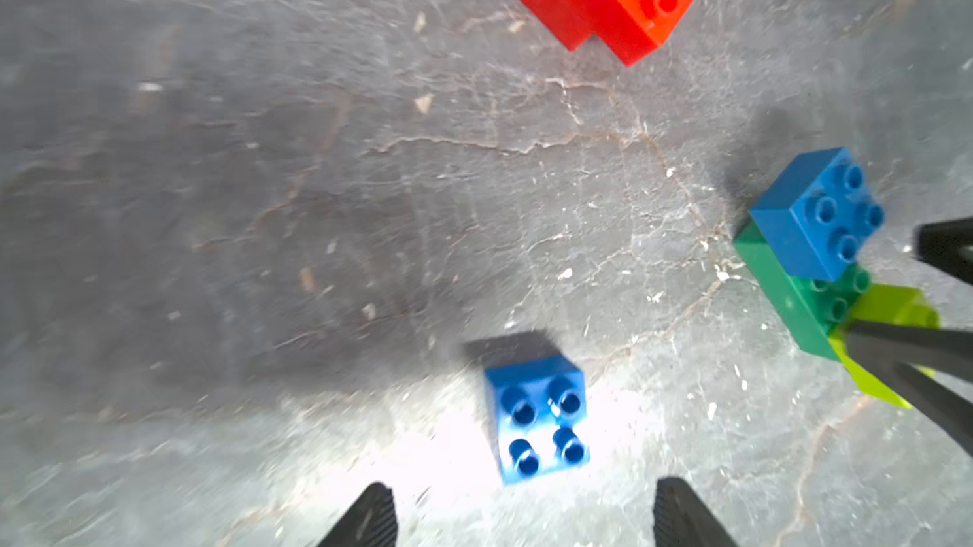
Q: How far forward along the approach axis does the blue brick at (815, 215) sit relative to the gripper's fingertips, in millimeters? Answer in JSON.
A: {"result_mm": 79}
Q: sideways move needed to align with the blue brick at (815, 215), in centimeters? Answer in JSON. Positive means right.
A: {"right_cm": 10.2}
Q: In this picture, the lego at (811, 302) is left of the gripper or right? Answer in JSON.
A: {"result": "right"}
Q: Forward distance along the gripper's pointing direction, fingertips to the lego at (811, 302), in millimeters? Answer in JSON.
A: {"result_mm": 88}
